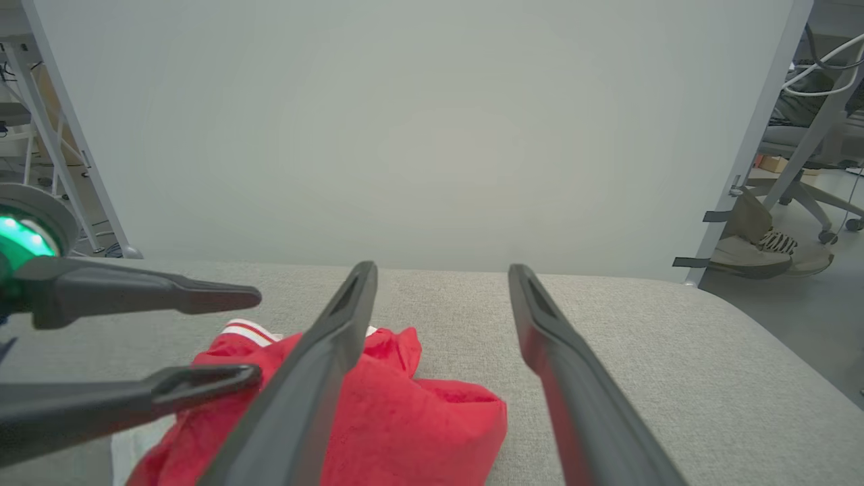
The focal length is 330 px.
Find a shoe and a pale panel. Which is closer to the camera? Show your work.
Shoe: pixel (763, 246), depth: about 92.5 cm
Pale panel: pixel (405, 136), depth: about 55.2 cm
Comparison: 55.2 < 92.5
Closer to the camera: pale panel
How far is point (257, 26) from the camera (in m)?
0.50
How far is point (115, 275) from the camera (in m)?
0.14
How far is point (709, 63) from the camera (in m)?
0.46
